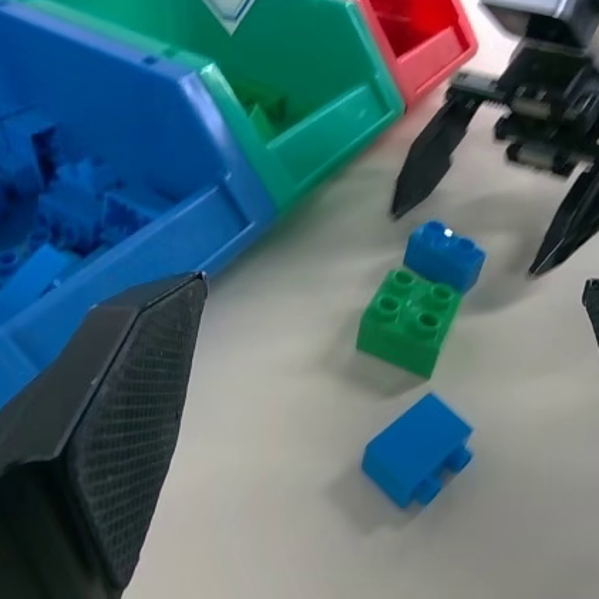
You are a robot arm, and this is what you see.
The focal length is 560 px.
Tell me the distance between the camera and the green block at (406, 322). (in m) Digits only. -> 0.216
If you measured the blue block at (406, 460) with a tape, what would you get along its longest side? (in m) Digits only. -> 0.033
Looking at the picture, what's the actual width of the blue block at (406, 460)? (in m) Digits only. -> 0.022
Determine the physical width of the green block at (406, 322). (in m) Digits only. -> 0.031
